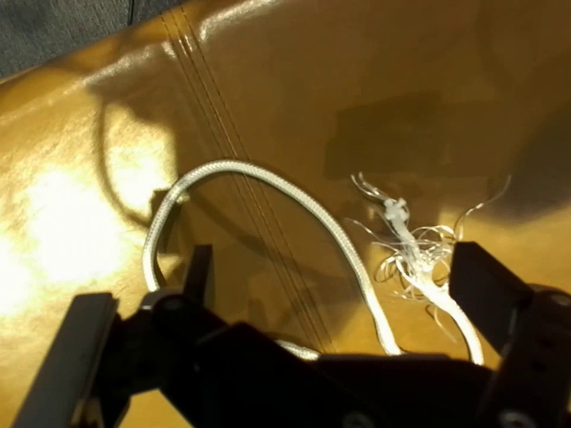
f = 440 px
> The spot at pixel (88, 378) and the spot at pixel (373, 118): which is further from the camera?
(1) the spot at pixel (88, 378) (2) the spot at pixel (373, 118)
2
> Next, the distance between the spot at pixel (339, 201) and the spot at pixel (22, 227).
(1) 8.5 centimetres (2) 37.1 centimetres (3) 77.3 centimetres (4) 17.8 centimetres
4
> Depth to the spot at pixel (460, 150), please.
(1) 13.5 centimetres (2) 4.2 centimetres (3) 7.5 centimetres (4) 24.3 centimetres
4
